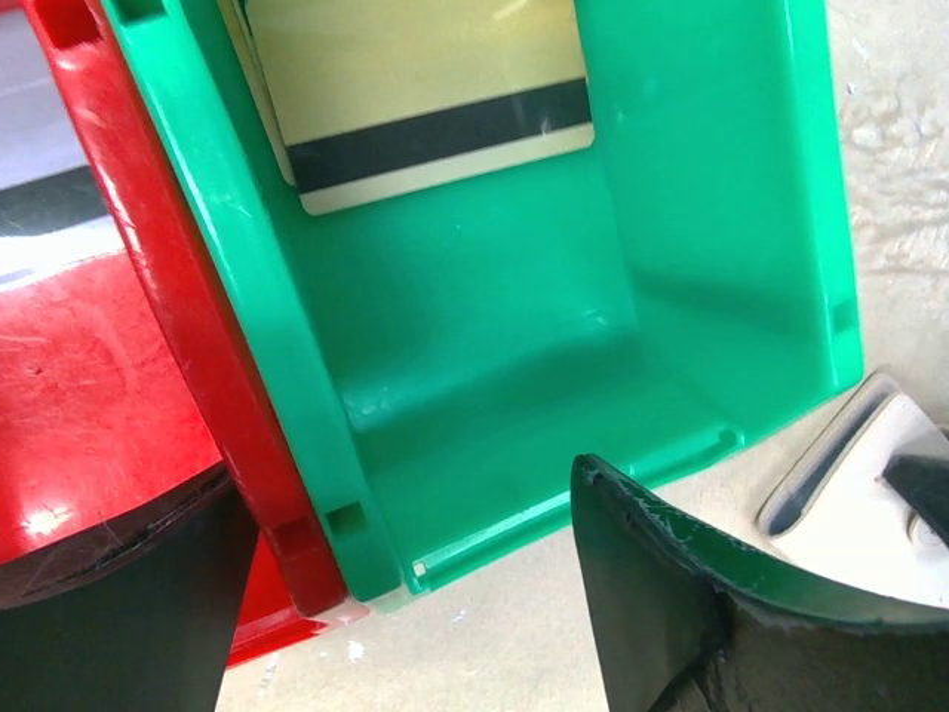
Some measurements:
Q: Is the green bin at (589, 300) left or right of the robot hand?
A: Right
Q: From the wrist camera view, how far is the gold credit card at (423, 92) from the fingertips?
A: About 10.3 centimetres
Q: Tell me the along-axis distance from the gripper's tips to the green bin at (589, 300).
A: About 6.9 centimetres
